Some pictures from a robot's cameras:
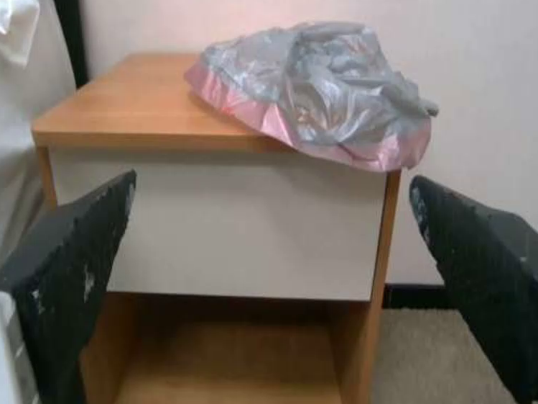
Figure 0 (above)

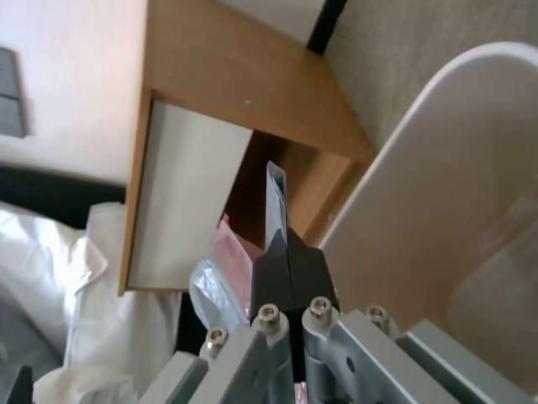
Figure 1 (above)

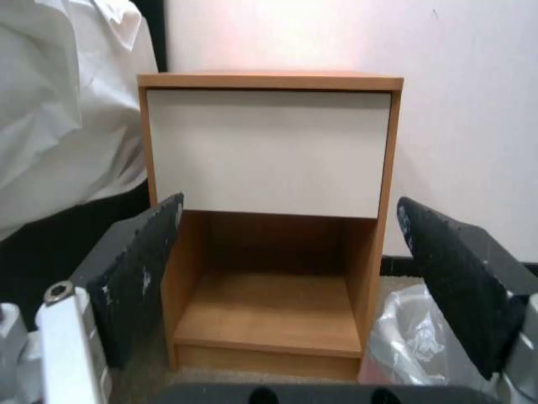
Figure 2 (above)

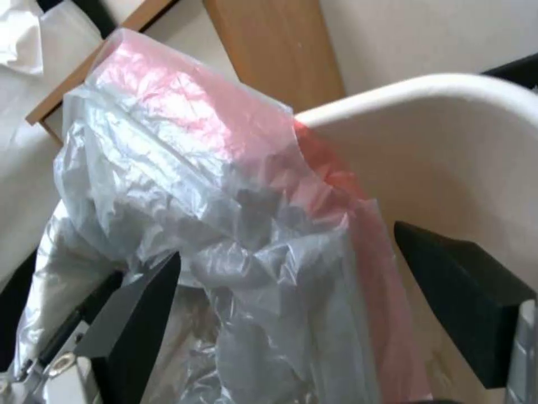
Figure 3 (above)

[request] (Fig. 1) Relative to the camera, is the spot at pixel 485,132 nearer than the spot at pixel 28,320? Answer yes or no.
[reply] Yes.
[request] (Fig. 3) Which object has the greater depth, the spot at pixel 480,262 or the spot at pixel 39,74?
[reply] The spot at pixel 39,74.
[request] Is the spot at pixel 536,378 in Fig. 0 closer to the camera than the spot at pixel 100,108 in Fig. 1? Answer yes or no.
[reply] Yes.
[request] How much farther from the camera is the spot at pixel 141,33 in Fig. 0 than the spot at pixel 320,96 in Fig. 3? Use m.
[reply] 0.151 metres.
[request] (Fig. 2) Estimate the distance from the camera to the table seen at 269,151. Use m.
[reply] Roughly 0.418 metres.
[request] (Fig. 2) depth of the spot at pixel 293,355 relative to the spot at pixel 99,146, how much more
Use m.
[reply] Roughly 0.117 metres.
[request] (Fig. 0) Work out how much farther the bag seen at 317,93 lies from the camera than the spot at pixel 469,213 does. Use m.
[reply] Roughly 0.235 metres.
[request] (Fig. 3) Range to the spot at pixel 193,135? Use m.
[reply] Roughly 0.105 metres.
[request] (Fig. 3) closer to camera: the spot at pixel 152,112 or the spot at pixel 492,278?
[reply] The spot at pixel 492,278.
